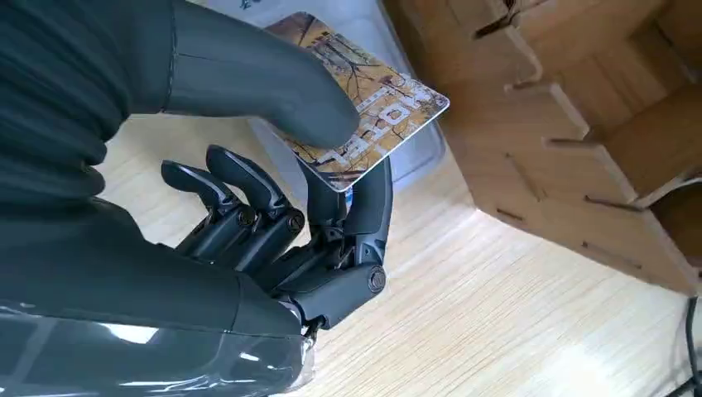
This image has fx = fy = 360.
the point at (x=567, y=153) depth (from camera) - 131 millimetres
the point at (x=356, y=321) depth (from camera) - 239 millimetres
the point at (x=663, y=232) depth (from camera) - 114 millimetres
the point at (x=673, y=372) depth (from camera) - 363 millimetres
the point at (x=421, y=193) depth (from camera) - 233 millimetres
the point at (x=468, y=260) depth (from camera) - 255 millimetres
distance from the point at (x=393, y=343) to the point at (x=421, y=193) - 109 millimetres
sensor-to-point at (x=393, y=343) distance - 253 millimetres
